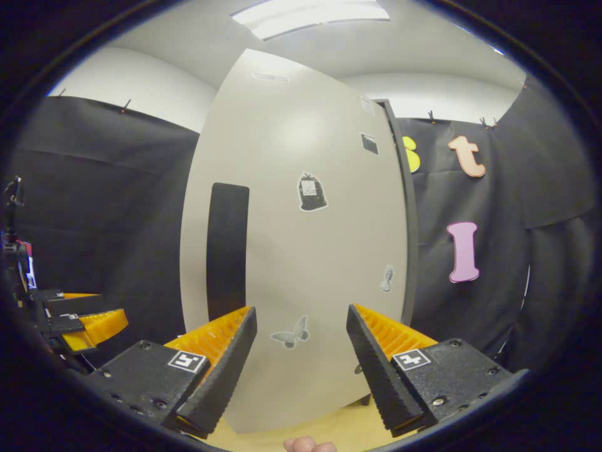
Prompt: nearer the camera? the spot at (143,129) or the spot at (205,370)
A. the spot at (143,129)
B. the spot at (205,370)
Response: B.

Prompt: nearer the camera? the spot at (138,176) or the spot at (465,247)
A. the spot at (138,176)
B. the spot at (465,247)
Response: B.

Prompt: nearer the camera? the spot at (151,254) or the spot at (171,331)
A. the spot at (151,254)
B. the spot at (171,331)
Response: B.

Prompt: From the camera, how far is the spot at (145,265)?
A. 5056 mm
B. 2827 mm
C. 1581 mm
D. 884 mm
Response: D.

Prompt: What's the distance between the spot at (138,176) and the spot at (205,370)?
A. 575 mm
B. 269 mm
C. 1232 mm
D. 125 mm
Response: C.

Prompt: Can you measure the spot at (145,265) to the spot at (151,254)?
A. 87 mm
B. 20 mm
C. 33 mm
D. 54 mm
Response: A.

